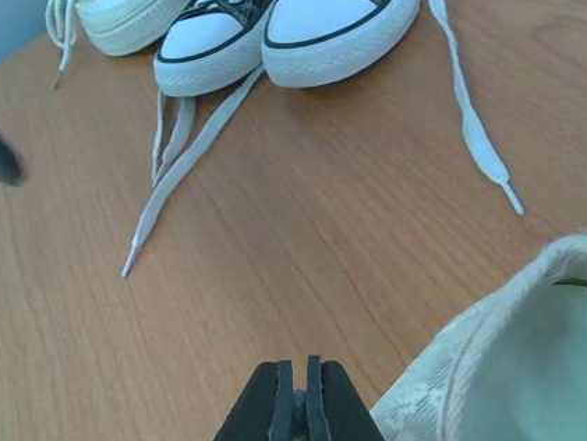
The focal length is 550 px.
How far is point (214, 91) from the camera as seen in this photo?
1.255ft

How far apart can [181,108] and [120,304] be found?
0.15 metres

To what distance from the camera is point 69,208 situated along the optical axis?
37.2 centimetres

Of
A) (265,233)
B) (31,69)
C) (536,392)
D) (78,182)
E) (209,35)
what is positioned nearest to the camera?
(536,392)

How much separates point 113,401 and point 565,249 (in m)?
0.22

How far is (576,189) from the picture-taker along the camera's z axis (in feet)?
0.78

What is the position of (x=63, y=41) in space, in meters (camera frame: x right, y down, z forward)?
(-0.213, -0.166, 0.495)

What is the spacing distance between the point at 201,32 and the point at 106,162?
0.11 m

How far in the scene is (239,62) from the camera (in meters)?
0.36

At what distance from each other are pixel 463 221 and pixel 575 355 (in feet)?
0.37

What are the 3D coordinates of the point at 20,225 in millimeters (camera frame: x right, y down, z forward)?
(-193, 3, 384)

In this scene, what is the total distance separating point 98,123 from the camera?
1.387 ft

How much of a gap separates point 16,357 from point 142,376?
3.66 inches

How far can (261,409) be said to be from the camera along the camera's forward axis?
2.98 inches

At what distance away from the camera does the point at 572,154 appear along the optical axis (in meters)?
0.25

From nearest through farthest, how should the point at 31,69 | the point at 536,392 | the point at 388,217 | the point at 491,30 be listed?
the point at 536,392
the point at 388,217
the point at 491,30
the point at 31,69

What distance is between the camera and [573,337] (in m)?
0.14

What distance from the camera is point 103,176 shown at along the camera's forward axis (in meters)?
0.38

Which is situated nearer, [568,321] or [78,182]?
[568,321]

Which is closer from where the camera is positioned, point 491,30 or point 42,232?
point 491,30

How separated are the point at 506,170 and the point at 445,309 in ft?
0.25

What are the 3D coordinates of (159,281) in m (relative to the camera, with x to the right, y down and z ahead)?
(-0.074, 0.033, 0.302)

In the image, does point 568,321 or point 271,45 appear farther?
point 271,45
